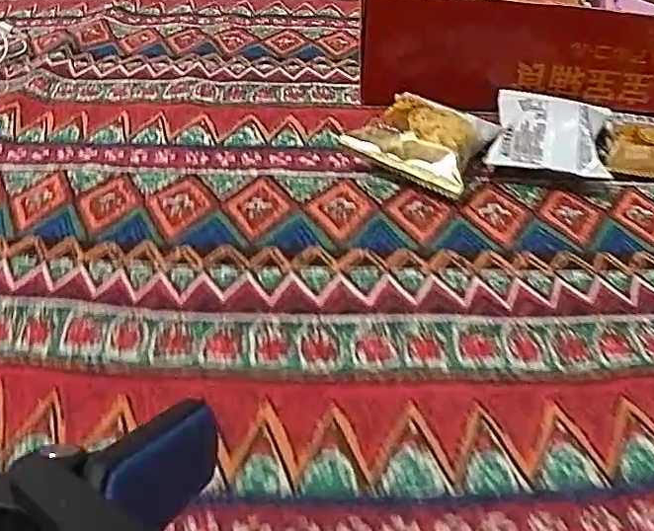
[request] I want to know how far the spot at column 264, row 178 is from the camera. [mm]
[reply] About 349 millimetres
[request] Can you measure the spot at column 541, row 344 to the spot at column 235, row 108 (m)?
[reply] About 0.228 metres
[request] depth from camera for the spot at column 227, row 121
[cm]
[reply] About 39.5 centimetres
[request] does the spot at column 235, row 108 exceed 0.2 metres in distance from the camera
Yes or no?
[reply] Yes
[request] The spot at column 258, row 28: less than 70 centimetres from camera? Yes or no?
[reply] Yes
